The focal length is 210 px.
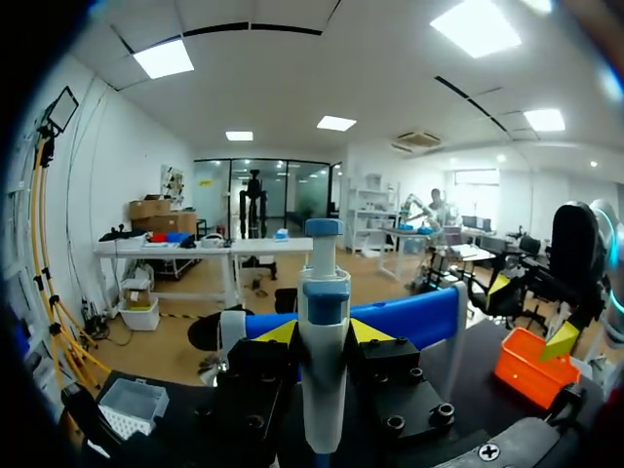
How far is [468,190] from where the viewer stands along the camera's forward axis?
4688mm

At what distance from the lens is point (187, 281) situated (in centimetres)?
249.2

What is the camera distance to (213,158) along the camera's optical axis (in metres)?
4.878

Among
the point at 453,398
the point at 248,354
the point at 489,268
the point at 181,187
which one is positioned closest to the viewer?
the point at 248,354

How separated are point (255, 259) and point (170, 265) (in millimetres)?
1350

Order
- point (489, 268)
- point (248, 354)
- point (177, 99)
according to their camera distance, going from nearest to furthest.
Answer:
point (248, 354), point (177, 99), point (489, 268)

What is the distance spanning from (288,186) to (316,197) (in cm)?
88.0

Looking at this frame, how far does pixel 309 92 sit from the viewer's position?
2.208 m

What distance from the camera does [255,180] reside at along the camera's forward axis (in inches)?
110.55

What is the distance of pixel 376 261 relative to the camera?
406.1 centimetres

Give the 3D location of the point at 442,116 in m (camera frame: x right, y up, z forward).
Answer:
(1.796, 1.908, 2.275)

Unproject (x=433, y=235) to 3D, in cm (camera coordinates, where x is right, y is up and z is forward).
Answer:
(161.2, 12.3, 269.6)

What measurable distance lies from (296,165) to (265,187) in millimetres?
1088

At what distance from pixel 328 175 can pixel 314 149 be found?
0.908 metres

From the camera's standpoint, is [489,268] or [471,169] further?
[471,169]

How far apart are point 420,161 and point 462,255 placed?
4.417 meters

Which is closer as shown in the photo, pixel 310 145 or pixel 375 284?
pixel 375 284

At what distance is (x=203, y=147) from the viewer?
14.720 ft

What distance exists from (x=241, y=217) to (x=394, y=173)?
3871 millimetres

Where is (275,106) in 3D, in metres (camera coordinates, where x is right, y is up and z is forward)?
(-0.721, 2.129, 2.642)

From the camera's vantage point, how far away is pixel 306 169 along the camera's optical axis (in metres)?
5.650

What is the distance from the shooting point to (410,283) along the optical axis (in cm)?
291.7
